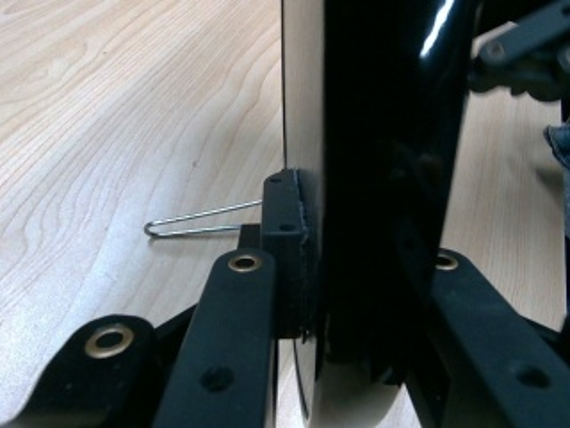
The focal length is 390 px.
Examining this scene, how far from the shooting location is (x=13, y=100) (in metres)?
0.233

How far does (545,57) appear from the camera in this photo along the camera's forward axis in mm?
119

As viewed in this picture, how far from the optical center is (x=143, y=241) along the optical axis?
0.652 ft

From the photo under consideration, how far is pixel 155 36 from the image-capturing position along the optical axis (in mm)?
289

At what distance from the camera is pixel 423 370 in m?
0.070

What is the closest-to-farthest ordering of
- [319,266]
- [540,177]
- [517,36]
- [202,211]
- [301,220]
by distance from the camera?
[319,266]
[301,220]
[517,36]
[202,211]
[540,177]

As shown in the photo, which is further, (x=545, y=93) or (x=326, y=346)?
(x=545, y=93)

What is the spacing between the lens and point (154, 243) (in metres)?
0.199

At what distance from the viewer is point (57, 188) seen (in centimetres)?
20.7

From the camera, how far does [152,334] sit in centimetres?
6.4

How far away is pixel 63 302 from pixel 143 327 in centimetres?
13.7

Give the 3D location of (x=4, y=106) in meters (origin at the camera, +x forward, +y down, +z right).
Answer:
(0.230, -0.064, -0.166)

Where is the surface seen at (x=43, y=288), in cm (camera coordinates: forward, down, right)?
(17.8, 3.4, -11.1)

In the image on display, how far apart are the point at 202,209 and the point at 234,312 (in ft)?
0.511

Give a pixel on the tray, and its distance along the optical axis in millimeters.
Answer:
[376,161], 51 millimeters

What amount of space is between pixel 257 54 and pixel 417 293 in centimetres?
27.9

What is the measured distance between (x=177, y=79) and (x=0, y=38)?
0.386ft

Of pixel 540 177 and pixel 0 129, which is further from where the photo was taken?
pixel 540 177
